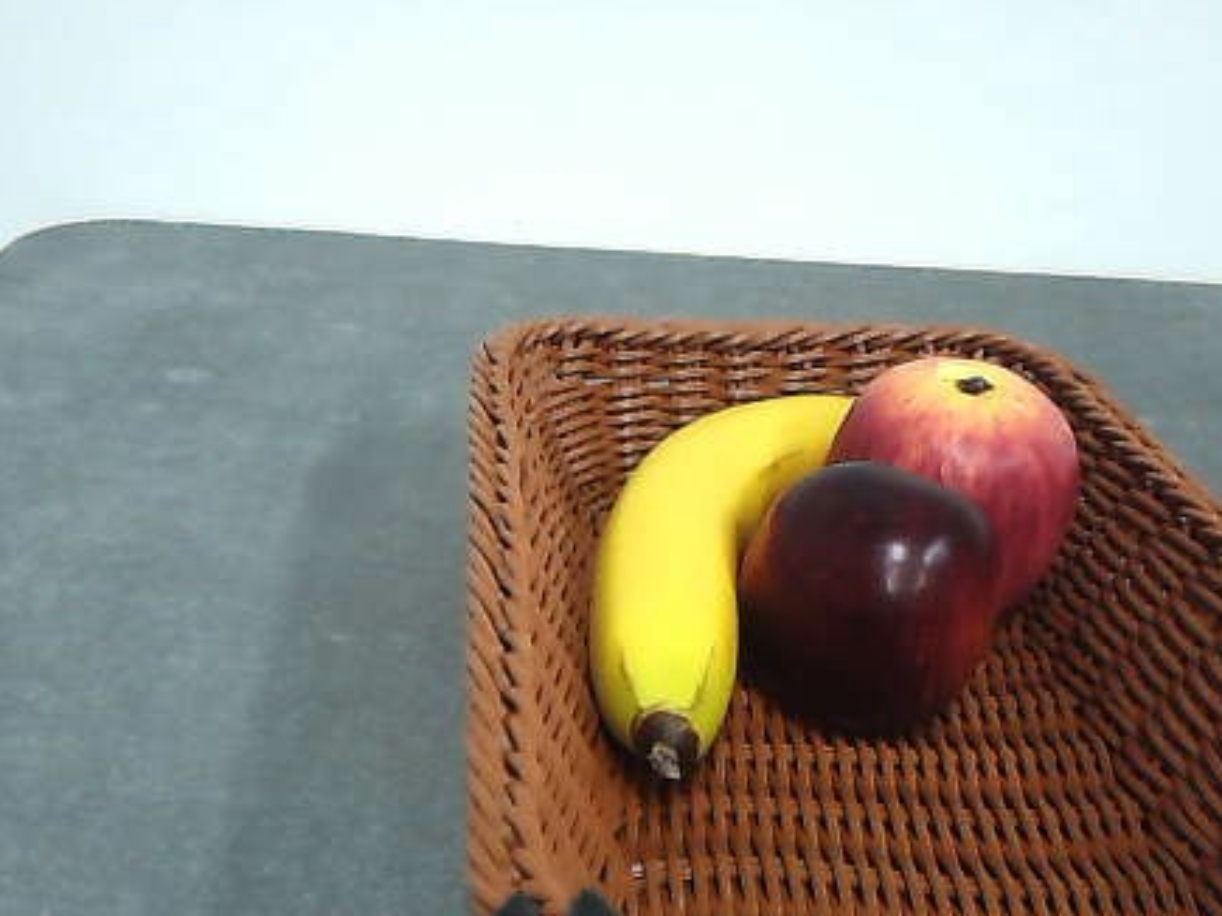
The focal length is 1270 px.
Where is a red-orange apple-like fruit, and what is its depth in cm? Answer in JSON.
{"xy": [973, 434], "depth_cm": 33.6}
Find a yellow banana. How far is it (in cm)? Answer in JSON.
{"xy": [681, 568], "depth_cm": 31.5}
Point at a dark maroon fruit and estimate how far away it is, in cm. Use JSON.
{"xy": [872, 591], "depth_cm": 29.8}
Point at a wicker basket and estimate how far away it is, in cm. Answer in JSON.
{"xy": [1206, 768], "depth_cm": 29.5}
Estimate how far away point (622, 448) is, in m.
0.43
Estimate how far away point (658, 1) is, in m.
0.64
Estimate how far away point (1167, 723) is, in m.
0.31
